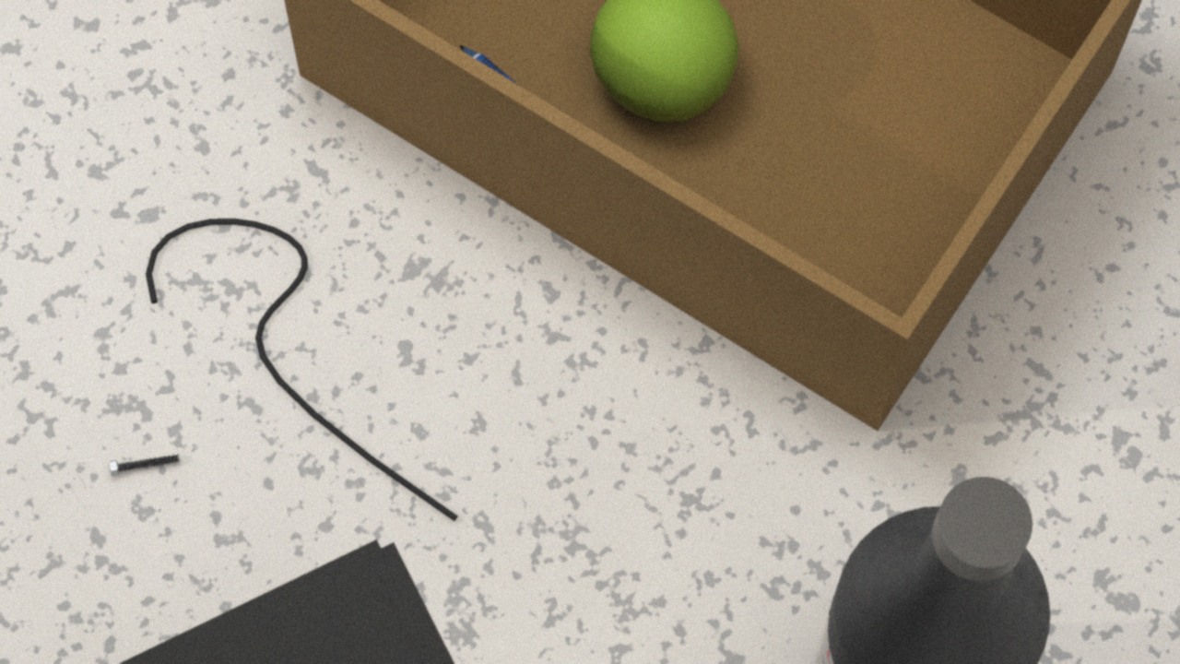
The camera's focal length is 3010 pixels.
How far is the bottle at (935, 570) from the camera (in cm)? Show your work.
True size ≈ 6.9 cm
Edges: (843, 570), (1039, 570)
Size in pixels = 1039 - 843 = 196 px
Depth = focal length * true size / size in pixels = 3010 * 6.9 / 196 = 106.0 cm
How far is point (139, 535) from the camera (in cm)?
126.2
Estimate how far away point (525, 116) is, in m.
1.206
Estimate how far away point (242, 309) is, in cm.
129.5
